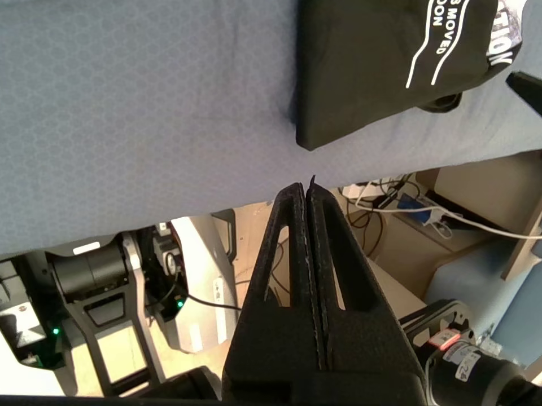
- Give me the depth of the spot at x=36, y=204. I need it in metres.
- 0.240 m
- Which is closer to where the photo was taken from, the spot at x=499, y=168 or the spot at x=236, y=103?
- the spot at x=236, y=103
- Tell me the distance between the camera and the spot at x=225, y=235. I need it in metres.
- 0.780 m
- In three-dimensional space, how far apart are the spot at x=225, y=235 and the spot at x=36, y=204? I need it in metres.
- 0.547 m
